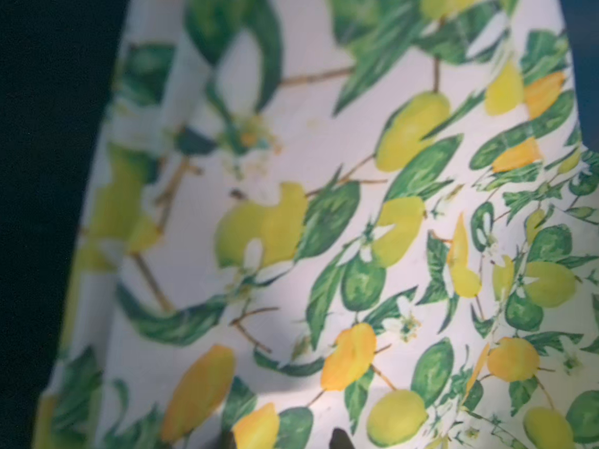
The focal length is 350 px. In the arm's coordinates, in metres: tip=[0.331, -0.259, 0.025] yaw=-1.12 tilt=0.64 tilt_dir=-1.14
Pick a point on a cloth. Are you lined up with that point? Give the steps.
Cloth: pixel (368, 254)
Spot straight below the gripper: (282, 417)
Offset right in the picture ≈ 0.029 m
Offset up in the picture ≈ 0.038 m
Picture right, in the arm's axes = (cos(yaw), sin(yaw)) = (cos(-1.12), sin(-1.12)) = (0.436, -0.900)
Picture up, in the arm's axes = (-sin(yaw), cos(yaw)) = (0.900, 0.436)
Move = offset right × picture right + offset up × picture up = 0.029 × (0.436, -0.900) + 0.038 × (0.900, 0.436) = (0.047, -0.010) m
New position = tip + move = (0.331, -0.259) + (0.047, -0.010) = (0.378, -0.269) m
Distance to move = √(0.047² + (-0.010)²) = 0.048 m
Lined up (within 0.02 m)? 0.048 ≥ 0.02, so no
